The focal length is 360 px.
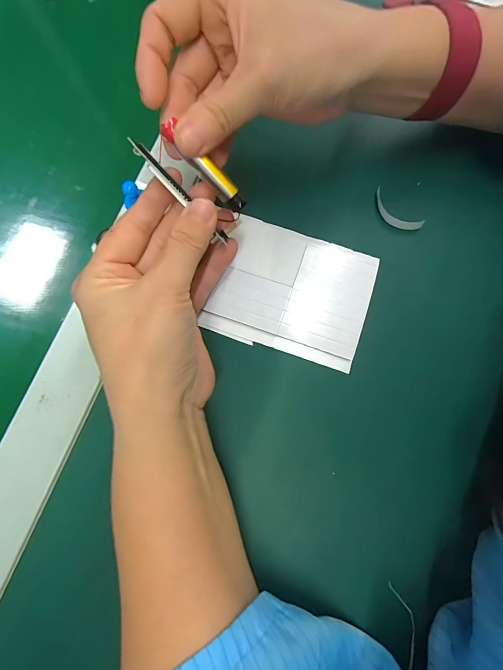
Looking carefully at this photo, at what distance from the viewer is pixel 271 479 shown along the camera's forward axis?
0.214 meters

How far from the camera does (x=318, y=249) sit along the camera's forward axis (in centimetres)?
23.9

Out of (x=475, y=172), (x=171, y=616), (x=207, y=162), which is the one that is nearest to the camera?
(x=171, y=616)

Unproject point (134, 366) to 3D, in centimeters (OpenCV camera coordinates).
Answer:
(-5.0, 1.3, 16.0)

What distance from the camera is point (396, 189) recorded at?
25.5 centimetres

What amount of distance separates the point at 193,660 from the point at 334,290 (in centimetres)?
19.1

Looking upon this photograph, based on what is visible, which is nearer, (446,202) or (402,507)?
(402,507)

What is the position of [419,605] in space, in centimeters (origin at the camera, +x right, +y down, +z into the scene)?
(9.1, 14.5, 20.1)

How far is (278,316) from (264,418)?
0.064m

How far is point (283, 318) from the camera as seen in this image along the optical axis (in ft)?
0.756

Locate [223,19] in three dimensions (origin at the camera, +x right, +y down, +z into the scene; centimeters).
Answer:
(-1.3, -14.8, 16.2)

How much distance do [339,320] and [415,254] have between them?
0.072m

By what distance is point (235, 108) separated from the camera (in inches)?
6.47

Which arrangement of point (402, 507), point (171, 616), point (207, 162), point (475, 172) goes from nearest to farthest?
point (171, 616)
point (207, 162)
point (402, 507)
point (475, 172)

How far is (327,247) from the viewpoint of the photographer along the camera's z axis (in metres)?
0.239

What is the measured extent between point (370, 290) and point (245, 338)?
87 mm

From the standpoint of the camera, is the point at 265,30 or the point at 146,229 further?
the point at 146,229

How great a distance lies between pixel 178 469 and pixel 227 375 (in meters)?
0.076

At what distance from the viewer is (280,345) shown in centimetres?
22.8

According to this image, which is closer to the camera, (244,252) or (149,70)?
(149,70)

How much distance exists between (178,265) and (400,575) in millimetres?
204

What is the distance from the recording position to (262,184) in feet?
0.838

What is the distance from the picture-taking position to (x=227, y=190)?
0.187 metres
